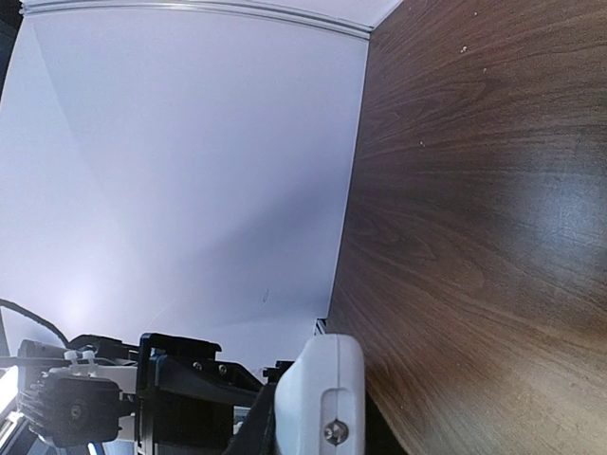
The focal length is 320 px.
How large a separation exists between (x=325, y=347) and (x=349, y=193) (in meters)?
0.62

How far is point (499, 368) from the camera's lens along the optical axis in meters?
0.23

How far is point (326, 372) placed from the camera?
0.07 metres

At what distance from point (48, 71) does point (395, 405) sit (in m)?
1.00

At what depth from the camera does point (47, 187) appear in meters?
0.60

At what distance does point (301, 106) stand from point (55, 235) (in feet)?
2.23

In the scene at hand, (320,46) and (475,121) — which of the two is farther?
(320,46)

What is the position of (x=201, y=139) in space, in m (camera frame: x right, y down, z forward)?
(-0.234, -0.188, 0.664)

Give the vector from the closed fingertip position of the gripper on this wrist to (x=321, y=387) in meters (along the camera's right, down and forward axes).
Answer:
(0.001, -0.019, -0.027)

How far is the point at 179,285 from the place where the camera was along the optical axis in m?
0.71

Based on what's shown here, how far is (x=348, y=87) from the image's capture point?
2.295 feet

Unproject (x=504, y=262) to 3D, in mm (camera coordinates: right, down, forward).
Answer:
(173, 32, 246)

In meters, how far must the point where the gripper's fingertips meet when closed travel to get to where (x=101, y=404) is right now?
0.12

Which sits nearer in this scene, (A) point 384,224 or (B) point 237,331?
(A) point 384,224

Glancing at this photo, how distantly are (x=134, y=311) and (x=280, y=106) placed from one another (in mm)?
601

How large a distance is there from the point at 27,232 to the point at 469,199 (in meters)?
0.94

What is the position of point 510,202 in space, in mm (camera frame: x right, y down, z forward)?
(179, -21, 245)

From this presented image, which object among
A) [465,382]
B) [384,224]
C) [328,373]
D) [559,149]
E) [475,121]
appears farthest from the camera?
[384,224]

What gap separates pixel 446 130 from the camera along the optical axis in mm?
354

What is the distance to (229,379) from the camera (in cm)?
18.6

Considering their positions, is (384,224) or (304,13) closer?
(384,224)

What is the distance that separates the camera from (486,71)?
0.28 meters

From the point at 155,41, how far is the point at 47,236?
0.54 m

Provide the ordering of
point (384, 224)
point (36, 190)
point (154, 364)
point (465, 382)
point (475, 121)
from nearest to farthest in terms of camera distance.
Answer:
point (154, 364), point (465, 382), point (475, 121), point (384, 224), point (36, 190)

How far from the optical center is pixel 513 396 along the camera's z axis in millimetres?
202

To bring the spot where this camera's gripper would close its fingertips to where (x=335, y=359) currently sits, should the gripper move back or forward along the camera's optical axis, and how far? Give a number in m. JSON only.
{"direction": "back", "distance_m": 0.022}

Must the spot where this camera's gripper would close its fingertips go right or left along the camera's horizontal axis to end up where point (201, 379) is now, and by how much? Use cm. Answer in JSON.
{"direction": "left", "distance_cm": 5.9}
